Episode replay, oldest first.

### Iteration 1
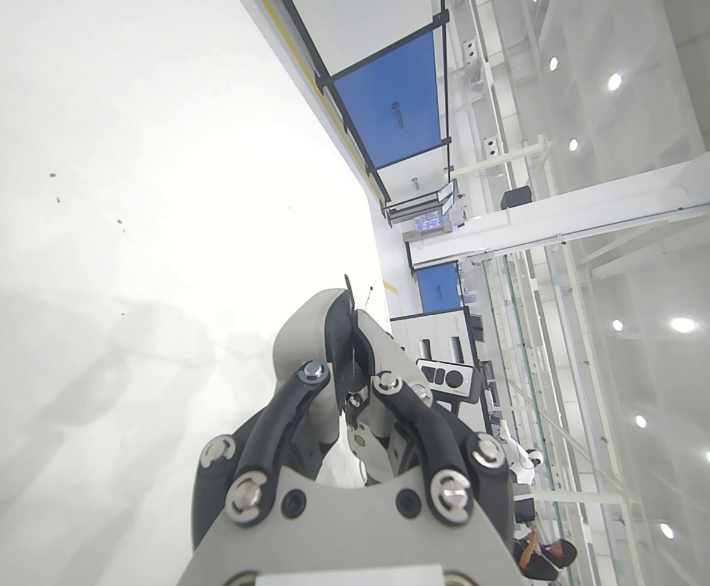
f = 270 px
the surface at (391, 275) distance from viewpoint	2.89 m.

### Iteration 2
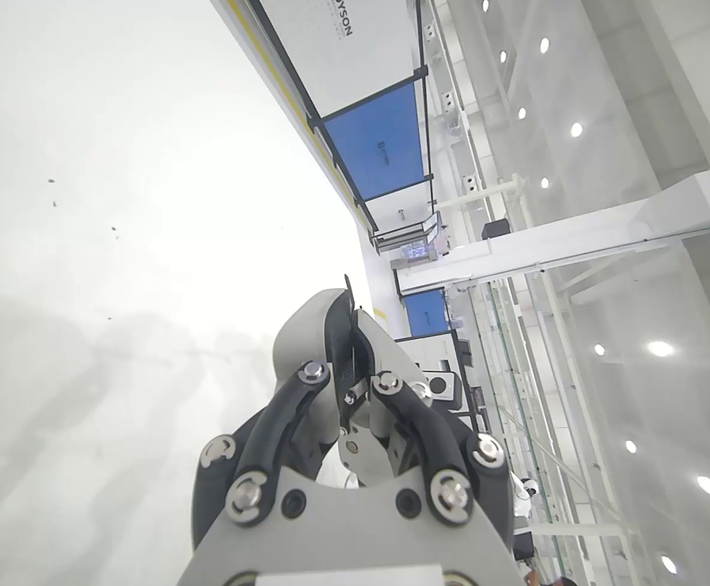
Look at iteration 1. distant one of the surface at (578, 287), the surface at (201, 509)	The surface at (578, 287).

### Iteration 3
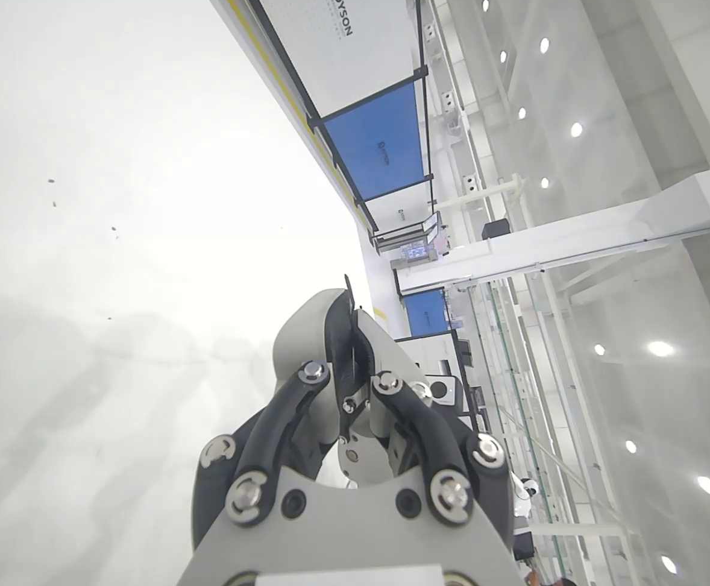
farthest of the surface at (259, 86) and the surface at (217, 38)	The surface at (259, 86).
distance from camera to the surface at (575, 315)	3.97 m.
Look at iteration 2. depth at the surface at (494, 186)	3.97 m.
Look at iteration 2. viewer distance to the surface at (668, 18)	2.83 m.
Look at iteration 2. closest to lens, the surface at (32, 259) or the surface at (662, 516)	The surface at (32, 259).
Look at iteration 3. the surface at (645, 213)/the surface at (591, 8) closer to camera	The surface at (645, 213).
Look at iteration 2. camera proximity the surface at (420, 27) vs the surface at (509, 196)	The surface at (420, 27).
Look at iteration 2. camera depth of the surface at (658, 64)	3.05 m.
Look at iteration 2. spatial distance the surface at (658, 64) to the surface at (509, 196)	1.76 m.
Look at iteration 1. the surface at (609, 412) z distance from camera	3.64 m.
